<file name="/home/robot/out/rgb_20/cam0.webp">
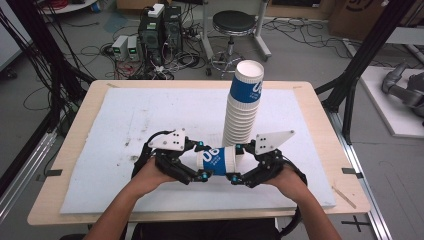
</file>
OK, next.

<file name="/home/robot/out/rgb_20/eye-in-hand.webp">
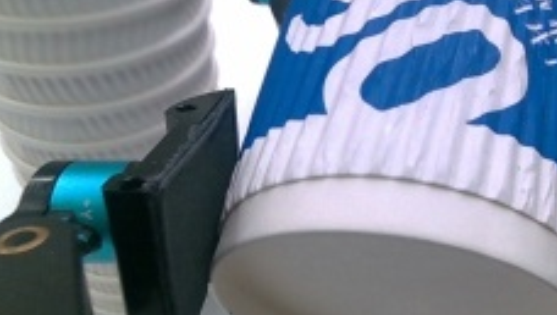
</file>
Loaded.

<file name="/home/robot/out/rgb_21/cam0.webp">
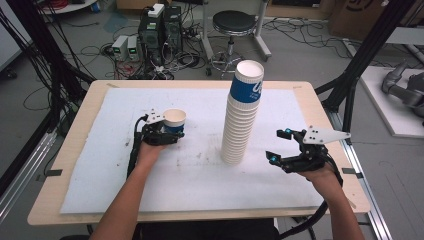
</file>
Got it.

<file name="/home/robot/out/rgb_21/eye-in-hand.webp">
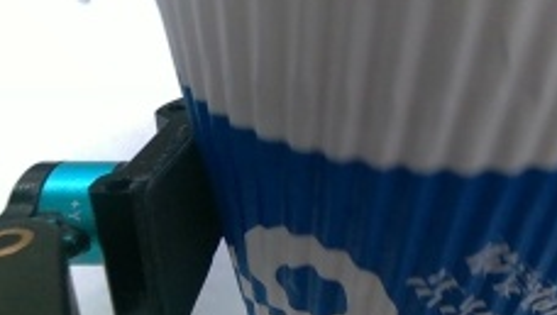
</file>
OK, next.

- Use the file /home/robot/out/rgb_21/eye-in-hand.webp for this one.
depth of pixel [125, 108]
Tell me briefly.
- The distance from the camera to pixel [125, 108] is 165 millimetres.
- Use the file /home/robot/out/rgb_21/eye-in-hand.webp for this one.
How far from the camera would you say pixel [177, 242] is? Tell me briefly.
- The image puts pixel [177, 242] at a depth of 82 millimetres.
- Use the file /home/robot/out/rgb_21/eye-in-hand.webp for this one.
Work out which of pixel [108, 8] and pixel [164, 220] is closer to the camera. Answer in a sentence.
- Between pixel [108, 8] and pixel [164, 220], the one that comes first in depth is pixel [164, 220].
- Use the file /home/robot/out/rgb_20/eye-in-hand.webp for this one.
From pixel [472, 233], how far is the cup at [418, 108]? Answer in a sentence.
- A straight line from pixel [472, 233] to the cup at [418, 108] would be 20 millimetres long.
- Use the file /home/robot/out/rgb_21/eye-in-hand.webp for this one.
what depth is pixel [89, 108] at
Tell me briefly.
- The range from the camera to pixel [89, 108] is 165 millimetres.
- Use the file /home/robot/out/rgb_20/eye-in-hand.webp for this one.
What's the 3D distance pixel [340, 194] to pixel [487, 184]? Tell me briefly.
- Straight-line distance, pixel [340, 194] to pixel [487, 184]: 20 millimetres.
